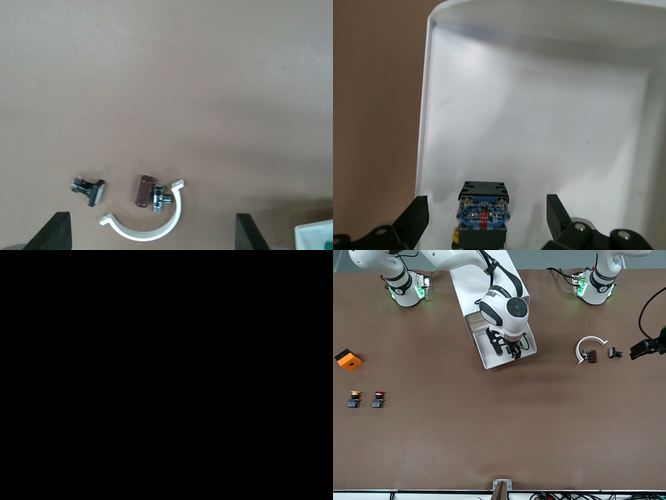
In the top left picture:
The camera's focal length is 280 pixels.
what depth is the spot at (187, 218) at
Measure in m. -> 0.614 m from the camera.
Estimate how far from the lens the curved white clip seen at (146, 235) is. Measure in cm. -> It's 61.1 cm away.
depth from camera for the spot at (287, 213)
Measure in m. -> The depth is 0.612 m.
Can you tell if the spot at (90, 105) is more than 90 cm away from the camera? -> no
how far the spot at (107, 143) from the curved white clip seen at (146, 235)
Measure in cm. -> Just about 22.1 cm.
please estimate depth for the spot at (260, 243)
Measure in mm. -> Maybe 117 mm.
